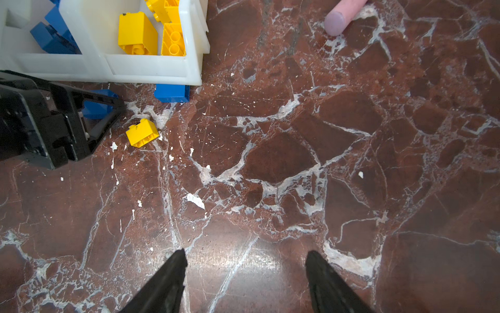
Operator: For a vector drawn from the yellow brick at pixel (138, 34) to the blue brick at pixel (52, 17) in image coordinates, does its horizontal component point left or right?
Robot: left
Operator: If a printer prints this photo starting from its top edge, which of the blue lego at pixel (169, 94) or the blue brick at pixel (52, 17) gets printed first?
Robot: the blue brick
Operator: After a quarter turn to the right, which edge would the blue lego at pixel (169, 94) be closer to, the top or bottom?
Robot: top
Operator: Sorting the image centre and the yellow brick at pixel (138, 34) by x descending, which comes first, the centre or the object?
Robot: the centre
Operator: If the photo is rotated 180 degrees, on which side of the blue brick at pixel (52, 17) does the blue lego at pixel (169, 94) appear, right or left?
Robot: left
